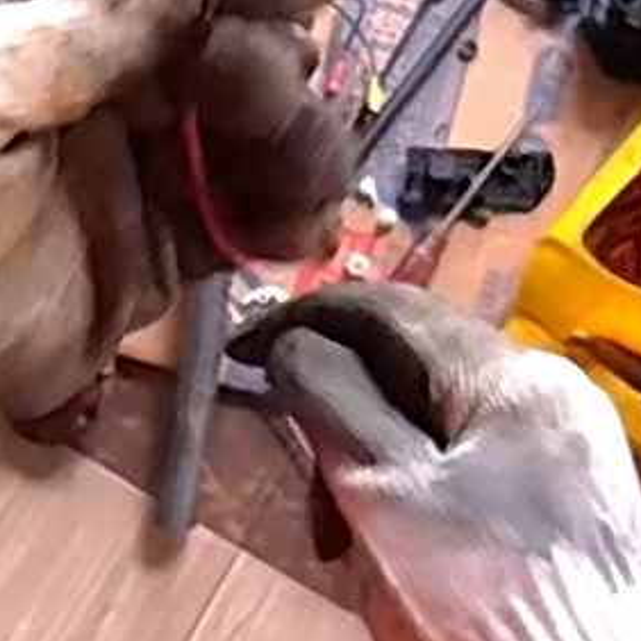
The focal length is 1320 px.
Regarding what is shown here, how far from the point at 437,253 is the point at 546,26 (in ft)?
0.60

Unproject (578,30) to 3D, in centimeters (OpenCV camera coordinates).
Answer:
(17.7, -19.9, 89.0)

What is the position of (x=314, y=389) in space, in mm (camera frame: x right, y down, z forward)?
(-1, 17, 330)

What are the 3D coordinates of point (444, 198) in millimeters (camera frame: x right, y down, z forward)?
(81, -80, 865)

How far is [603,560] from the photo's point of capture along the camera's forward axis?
0.30 m

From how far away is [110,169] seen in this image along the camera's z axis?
0.30m

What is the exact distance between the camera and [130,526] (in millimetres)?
841

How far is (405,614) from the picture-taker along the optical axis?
308mm

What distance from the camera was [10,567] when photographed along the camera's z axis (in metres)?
0.84

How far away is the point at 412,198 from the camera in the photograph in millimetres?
869

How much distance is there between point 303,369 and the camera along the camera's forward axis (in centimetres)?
33.4

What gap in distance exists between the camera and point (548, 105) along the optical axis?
0.88m

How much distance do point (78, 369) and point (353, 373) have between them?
6.8cm

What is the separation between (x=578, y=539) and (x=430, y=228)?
0.57 meters

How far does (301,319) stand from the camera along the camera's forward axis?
1.129 ft
